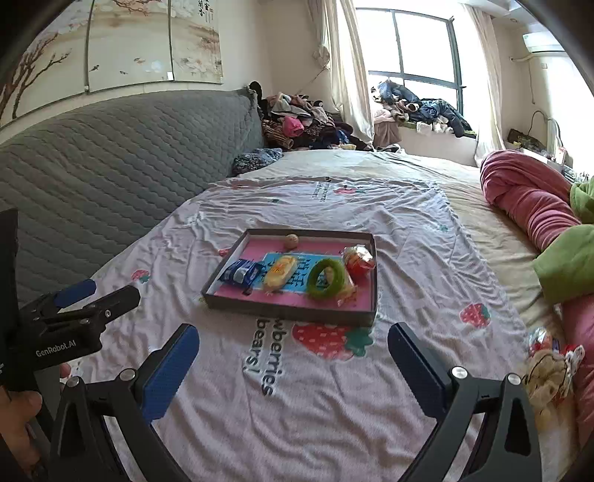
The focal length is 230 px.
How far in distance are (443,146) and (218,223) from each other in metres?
2.796

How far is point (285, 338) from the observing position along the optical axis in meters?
0.339

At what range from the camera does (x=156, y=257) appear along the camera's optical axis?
0.553 m

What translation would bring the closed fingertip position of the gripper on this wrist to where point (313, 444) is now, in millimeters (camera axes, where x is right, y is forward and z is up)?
(20, 64, -172)

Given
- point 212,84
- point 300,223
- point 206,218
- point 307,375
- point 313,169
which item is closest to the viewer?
point 307,375

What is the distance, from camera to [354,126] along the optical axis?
2069 millimetres

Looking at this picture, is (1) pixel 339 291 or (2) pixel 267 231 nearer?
(1) pixel 339 291

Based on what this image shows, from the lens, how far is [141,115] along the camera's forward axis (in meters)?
0.651

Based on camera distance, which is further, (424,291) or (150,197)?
(150,197)

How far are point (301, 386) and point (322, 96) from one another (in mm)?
2721

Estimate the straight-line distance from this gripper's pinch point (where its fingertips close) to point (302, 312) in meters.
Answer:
0.228

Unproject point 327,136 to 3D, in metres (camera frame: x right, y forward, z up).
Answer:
(0.279, 1.754, 1.065)

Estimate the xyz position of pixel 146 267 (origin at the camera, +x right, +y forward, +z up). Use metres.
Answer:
(-0.397, 0.519, -0.022)

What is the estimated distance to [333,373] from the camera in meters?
0.274

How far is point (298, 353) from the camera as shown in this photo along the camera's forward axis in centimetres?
31.1

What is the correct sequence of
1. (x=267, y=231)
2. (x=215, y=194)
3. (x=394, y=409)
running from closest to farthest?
(x=394, y=409) → (x=267, y=231) → (x=215, y=194)

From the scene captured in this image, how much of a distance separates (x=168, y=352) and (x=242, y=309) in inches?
12.20

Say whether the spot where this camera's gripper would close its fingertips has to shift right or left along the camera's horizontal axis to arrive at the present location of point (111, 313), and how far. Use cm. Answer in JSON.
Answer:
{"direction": "left", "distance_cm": 13.3}

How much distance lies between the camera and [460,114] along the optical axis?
210.7 centimetres

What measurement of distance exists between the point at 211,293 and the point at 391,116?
8.894 feet

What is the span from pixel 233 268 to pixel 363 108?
2451 mm

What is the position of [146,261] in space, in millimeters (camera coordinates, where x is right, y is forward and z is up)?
(-414, 537, -7)

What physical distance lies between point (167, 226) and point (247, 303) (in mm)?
510

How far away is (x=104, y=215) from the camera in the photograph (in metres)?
0.568

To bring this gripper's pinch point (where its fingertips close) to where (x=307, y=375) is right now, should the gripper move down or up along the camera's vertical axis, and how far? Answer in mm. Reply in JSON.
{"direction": "down", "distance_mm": 118}

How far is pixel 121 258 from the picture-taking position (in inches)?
21.72

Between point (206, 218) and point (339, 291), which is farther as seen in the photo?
point (206, 218)
